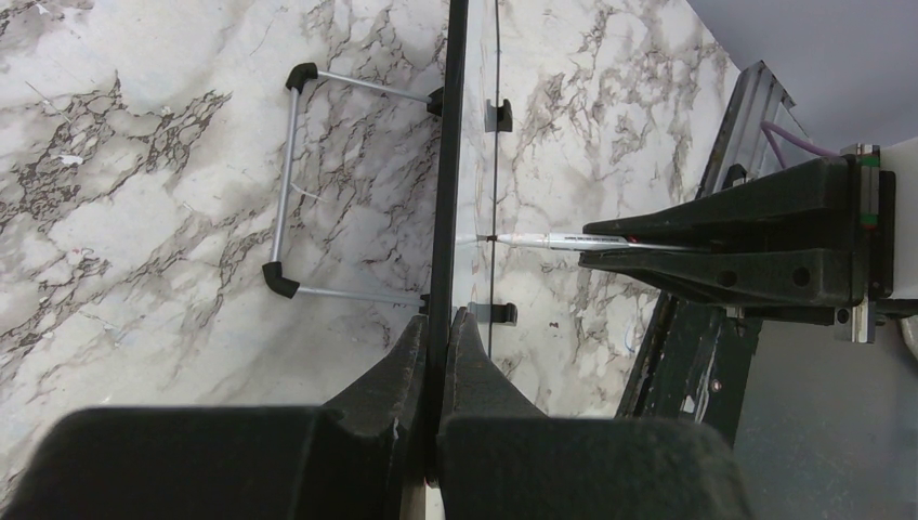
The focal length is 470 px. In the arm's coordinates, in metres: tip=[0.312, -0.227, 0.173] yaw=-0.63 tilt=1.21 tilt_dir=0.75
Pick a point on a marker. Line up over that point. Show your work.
Marker: pixel (549, 241)
Going straight down, the gripper lands at: (326, 363)
Error right in the picture: about 0.099 m
Error up in the picture: about 0.065 m
Picture right, in the arm's axes = (cos(yaw), sin(yaw)) = (cos(-0.63), sin(-0.63)) = (0.808, -0.589)
Picture up, in the arm's axes = (-sin(yaw), cos(yaw)) = (0.589, 0.808)
Move = error right * picture right + error up * picture up = 0.099 * (0.808, -0.589) + 0.065 * (0.589, 0.808) = (0.118, -0.006) m
Target = tip + move = (0.312, -0.227) + (0.118, -0.006) = (0.430, -0.233) m
Length of the move = sqrt(0.118^2 + (-0.006)^2) = 0.118 m
Lined up to begin with (within 0.02 m)? 0.118 >= 0.02, so no
